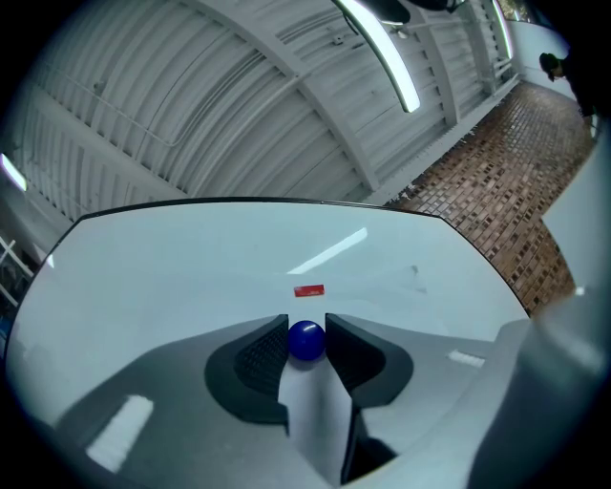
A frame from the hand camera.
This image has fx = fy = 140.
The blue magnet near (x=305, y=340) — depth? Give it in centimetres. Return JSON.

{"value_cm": 9.6}

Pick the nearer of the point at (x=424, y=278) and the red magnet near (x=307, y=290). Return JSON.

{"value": "red magnet near (x=307, y=290)"}

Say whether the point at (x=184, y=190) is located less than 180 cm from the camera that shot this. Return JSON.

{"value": true}

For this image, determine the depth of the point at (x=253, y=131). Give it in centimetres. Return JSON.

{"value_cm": 100.4}

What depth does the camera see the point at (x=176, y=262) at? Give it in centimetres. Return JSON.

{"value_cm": 12.6}

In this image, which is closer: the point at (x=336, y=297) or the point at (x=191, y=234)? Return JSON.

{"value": "point at (x=336, y=297)"}

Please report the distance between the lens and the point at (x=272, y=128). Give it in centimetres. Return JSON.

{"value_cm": 103.1}

